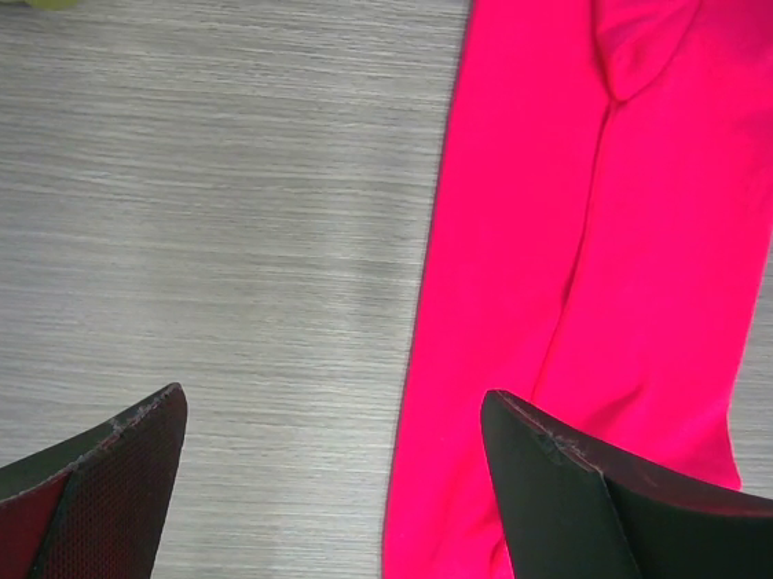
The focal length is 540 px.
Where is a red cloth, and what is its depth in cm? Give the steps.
Pixel: (616, 147)
Opposite edges: (421, 305), (742, 353)
Apparent size = sqrt((742 - 421)^2 + (353 - 305)^2) = 325 px
Real size ≈ 19.9 cm
Distance = focal length * real size / apparent size = 540 * 19.9 / 325 = 33.1 cm
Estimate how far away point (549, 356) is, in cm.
32.1
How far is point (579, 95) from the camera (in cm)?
30.4
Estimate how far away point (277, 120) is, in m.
0.307
